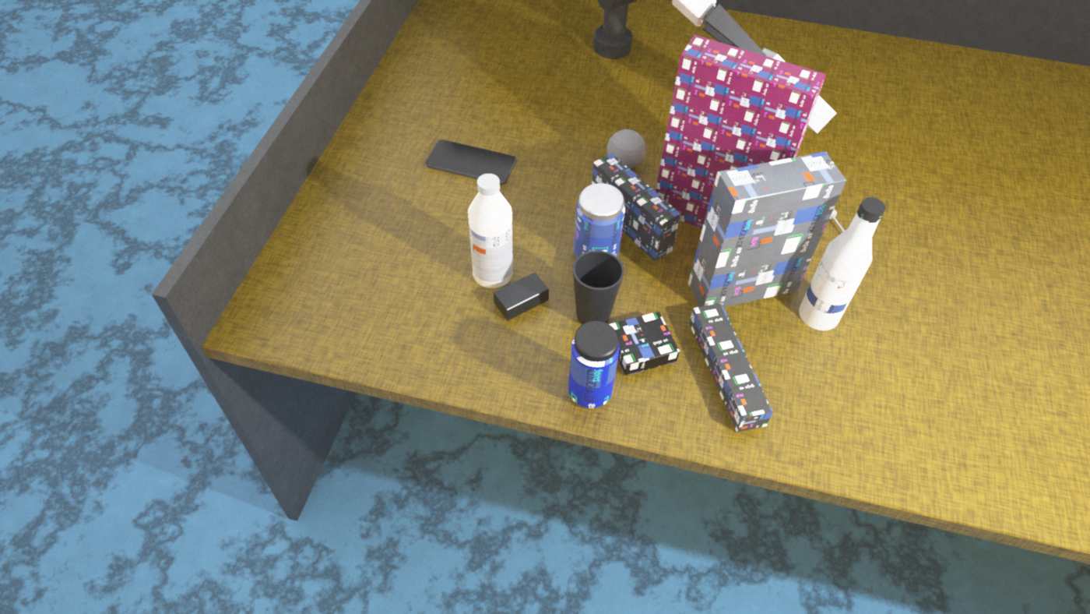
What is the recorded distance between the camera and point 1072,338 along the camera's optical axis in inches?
45.85

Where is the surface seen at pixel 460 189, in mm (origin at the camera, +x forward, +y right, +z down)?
(1325, -143, -198)

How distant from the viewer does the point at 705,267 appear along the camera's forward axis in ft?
3.711

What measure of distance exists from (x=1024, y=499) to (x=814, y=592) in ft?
2.058

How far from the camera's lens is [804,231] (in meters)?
1.087

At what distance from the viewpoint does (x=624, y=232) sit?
1271 millimetres

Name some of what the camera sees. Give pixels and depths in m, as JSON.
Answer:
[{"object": "jar", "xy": [593, 364], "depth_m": 0.986}, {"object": "box", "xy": [645, 344], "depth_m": 1.107}]

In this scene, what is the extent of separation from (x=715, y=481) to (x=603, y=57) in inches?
35.95

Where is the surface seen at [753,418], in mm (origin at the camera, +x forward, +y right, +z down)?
(1032, 274, 146)

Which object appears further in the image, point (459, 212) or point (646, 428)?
point (459, 212)

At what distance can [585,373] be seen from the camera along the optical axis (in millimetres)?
1004

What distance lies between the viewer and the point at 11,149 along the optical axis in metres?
2.260

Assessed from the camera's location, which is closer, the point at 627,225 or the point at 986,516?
the point at 986,516

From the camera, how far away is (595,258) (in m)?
1.117

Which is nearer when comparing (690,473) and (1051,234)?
(1051,234)

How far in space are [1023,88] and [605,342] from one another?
1117 millimetres

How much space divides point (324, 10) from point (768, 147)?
2.095 metres

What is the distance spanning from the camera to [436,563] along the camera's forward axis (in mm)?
1562
